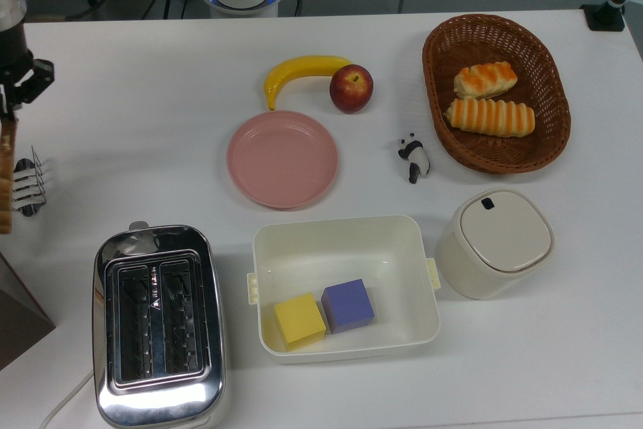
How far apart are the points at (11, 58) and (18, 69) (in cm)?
4.0
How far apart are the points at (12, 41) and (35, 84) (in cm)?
8.5
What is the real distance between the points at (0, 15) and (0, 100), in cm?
17.6
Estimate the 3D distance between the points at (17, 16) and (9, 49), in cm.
4.4
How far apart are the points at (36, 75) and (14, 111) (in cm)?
7.4
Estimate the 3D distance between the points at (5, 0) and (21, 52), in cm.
8.5
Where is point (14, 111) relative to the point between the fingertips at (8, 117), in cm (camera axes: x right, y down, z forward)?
1.6, -0.5, -1.5
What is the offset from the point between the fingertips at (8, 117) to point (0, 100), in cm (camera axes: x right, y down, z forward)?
0.5, -1.7, -2.8
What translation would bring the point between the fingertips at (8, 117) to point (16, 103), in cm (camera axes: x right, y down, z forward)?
2.9, -1.2, -3.5
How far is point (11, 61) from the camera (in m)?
0.592
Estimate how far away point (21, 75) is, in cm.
63.6
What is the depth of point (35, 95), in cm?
66.7
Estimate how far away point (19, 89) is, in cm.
67.1
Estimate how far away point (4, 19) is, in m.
0.538
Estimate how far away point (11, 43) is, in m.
0.574
